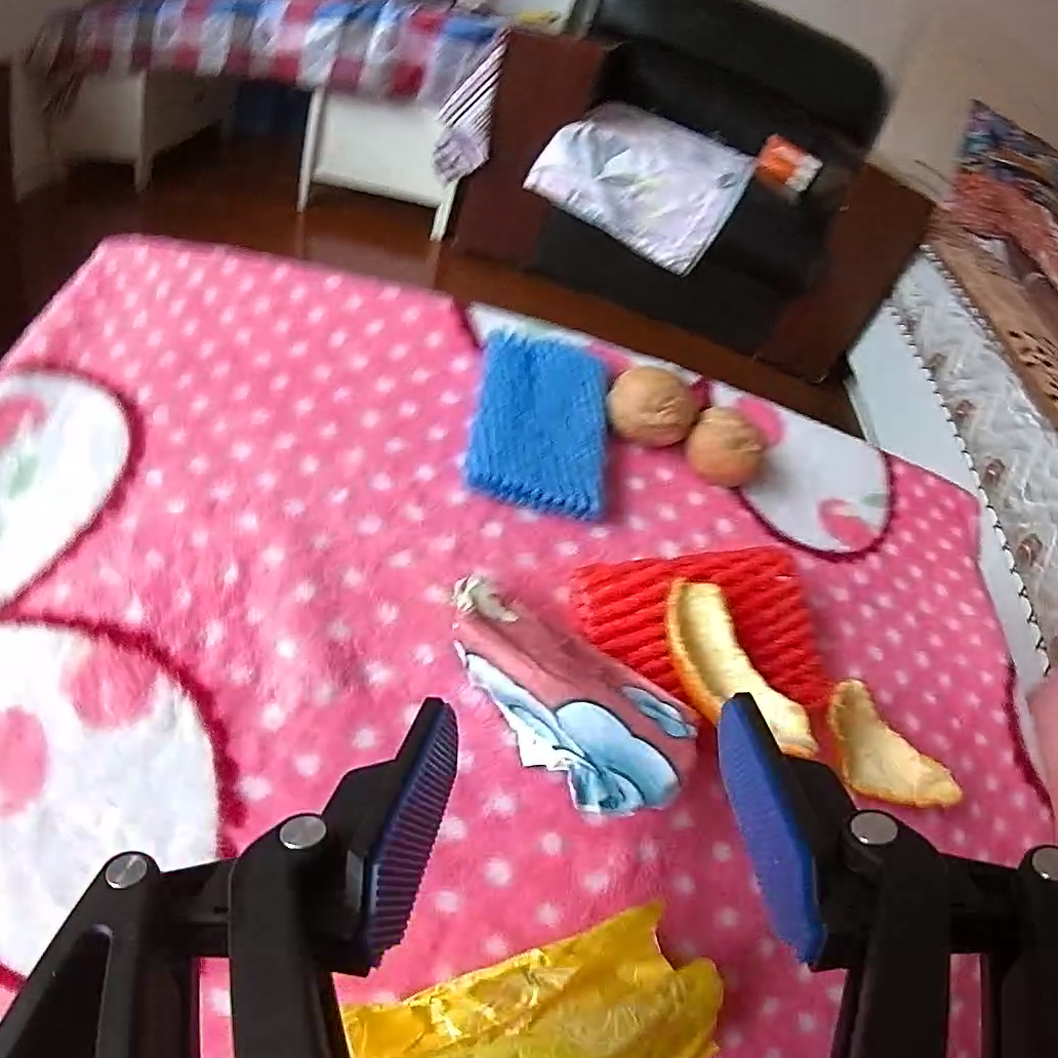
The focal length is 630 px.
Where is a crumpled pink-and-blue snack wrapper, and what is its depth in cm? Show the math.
Pixel: (573, 703)
Opposite edges: (453, 631), (678, 791)
Apparent span = √((678 − 453)² + (791 − 631)²) = 276 px
True span ≈ 7.5 cm
Depth = focal length × true span ÷ apparent span = 630 × 7.5 ÷ 276 = 17.1 cm
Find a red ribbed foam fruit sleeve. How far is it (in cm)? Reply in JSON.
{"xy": [623, 609], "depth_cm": 20.1}
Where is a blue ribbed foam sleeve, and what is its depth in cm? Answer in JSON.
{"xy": [537, 432], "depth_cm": 24.3}
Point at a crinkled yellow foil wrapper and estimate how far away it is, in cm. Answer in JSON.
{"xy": [532, 1036], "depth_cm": 11.2}
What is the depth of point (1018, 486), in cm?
75.2
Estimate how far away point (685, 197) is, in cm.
107.3
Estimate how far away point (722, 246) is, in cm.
114.8
